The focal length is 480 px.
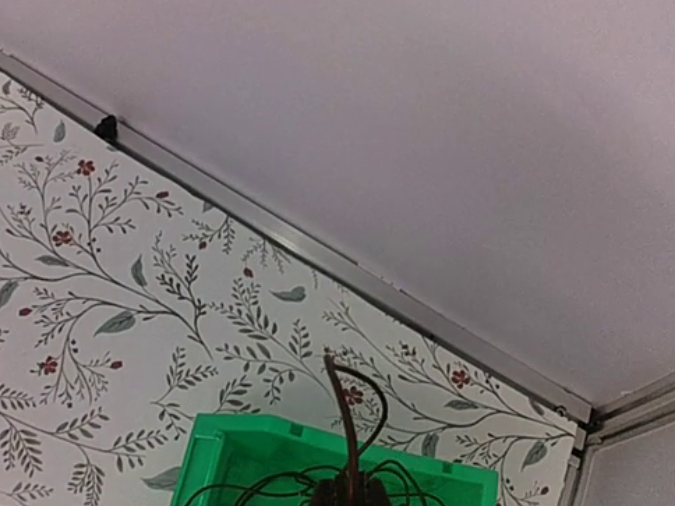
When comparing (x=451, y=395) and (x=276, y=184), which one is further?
(x=276, y=184)

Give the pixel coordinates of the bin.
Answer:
(313,427)

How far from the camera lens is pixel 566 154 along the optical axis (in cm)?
25.5

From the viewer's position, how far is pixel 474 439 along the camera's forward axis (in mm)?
341

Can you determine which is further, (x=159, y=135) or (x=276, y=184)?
(x=159, y=135)

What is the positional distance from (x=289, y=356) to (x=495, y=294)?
17.0cm

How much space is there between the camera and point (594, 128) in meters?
0.235

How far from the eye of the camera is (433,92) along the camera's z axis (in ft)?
0.888

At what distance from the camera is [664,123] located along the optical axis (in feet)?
0.690

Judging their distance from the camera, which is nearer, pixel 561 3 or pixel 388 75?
pixel 561 3

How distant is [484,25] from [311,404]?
26.7 centimetres

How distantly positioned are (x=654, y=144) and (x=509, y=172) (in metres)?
0.094

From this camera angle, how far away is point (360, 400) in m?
0.336

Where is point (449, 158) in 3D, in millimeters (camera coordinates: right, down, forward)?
(73, -61, 298)

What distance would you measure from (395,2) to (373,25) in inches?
0.85

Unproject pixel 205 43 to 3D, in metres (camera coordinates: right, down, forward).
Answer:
(-0.098, -0.155, 0.320)

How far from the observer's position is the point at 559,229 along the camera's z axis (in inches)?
11.62

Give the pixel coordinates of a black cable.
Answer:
[347,414]

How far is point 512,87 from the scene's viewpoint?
0.244 m
